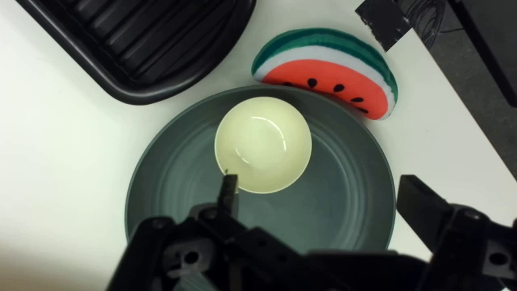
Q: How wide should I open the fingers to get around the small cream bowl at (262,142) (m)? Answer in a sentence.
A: The breadth of the small cream bowl at (262,142) is about 0.085m.
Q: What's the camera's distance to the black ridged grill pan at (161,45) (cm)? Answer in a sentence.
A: Relative to the camera, the black ridged grill pan at (161,45) sits at a depth of 26.2cm.
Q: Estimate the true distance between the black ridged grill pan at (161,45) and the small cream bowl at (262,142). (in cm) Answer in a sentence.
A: A straight line from the black ridged grill pan at (161,45) to the small cream bowl at (262,142) would be 12.4cm long.
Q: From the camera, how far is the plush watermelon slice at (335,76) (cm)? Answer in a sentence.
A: The plush watermelon slice at (335,76) appears at a camera distance of 23.9cm.
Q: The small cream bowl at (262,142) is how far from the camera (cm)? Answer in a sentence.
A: The depth of the small cream bowl at (262,142) is 27.4cm.
